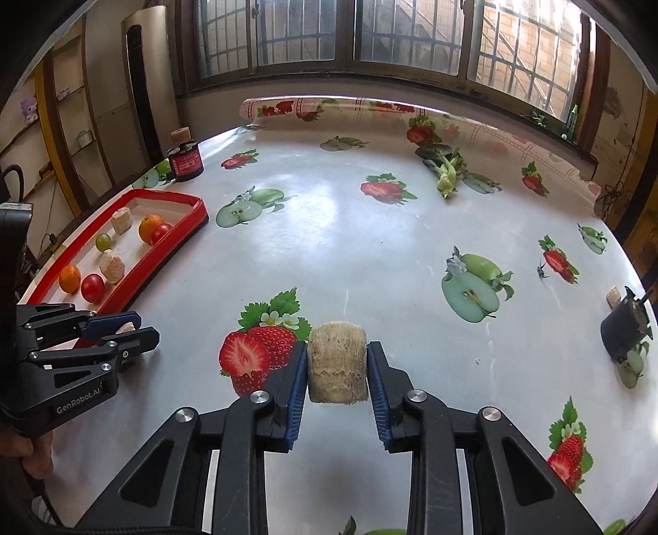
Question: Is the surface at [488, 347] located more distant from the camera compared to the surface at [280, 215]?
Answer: No

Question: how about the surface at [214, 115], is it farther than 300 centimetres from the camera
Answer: No

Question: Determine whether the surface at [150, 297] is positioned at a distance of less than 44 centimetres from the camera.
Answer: Yes

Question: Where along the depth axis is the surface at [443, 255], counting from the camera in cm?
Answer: 23.4

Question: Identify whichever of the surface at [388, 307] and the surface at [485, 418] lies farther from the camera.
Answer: surface at [388, 307]

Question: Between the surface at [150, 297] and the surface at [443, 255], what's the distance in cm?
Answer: 28.8

